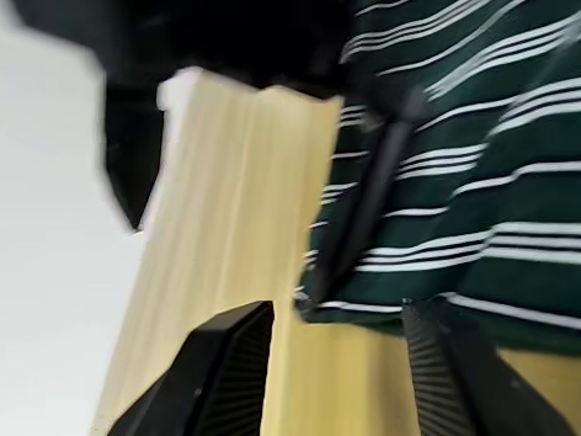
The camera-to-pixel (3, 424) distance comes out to 50.2 centimeters.
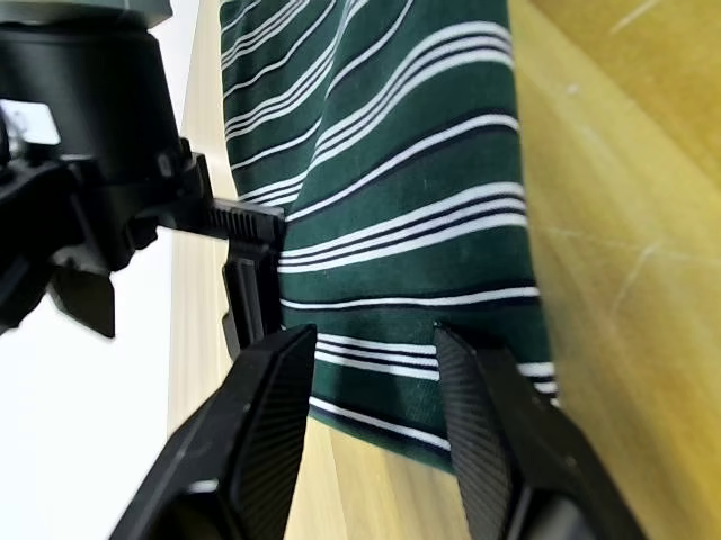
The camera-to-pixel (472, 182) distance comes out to 8.8 centimeters.
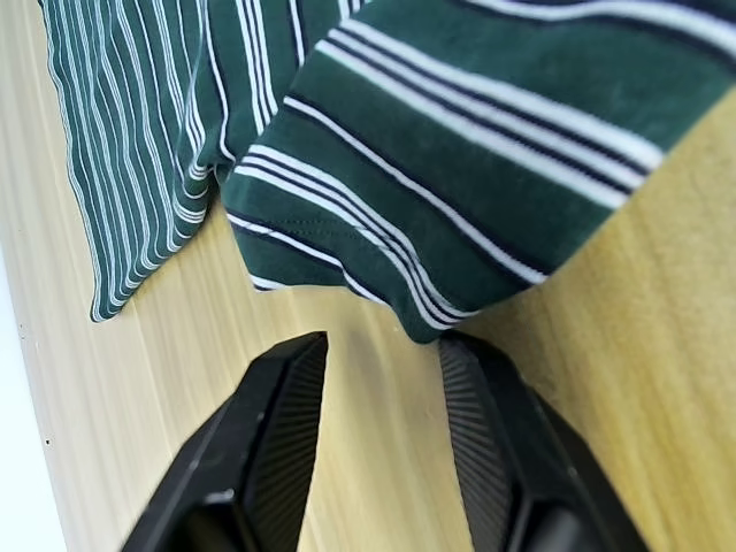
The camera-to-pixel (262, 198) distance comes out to 9.8 centimeters.
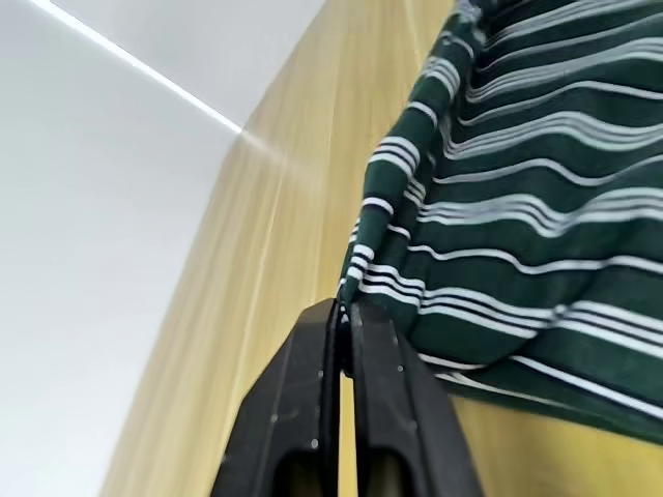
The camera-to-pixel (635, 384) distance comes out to 6.5 centimeters.
